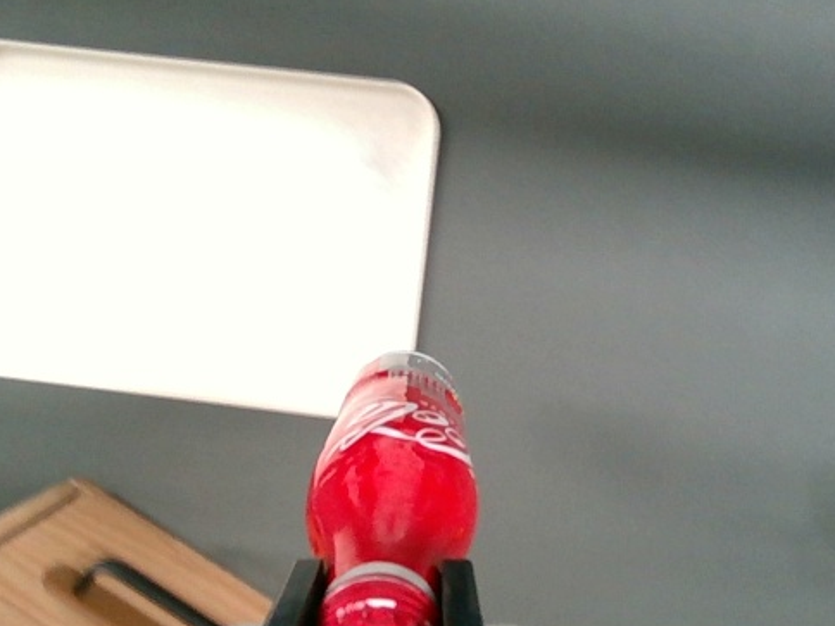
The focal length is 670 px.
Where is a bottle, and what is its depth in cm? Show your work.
Position in the image: (394, 485)
Opposite edges: (311, 547), (468, 547)
Apparent size = 468 - 311 = 157 px
Actual size: about 4.0 cm
Distance = focal length * actual size / apparent size = 670 * 4.0 / 157 = 17.1 cm
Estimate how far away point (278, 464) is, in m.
0.573
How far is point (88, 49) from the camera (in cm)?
52.1
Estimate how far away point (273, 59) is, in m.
0.519
